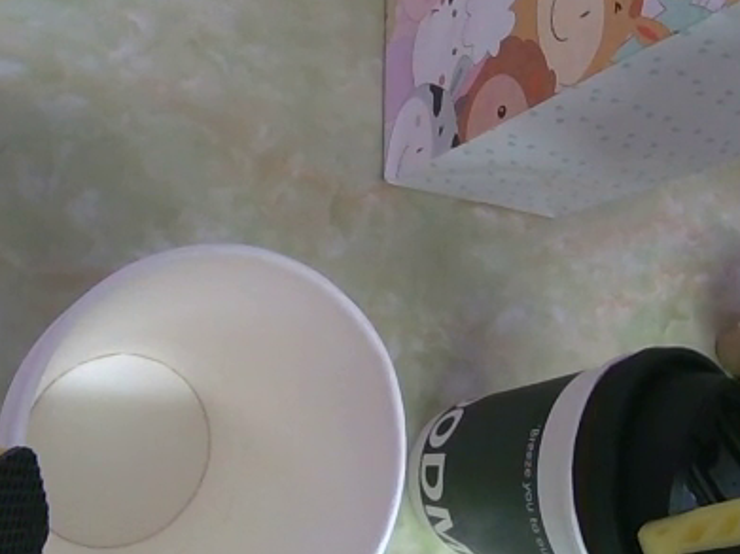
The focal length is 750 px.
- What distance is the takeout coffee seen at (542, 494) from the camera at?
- Roughly 24cm from the viewpoint.
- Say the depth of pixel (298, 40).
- Depth: 34cm.
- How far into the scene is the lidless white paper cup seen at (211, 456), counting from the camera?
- The lidless white paper cup seen at (211, 456) sits about 26cm away.
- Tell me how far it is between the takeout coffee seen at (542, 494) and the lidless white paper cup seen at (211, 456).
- Approximately 11cm.
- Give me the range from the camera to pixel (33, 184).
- 27cm, roughly.
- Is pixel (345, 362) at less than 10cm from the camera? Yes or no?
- no
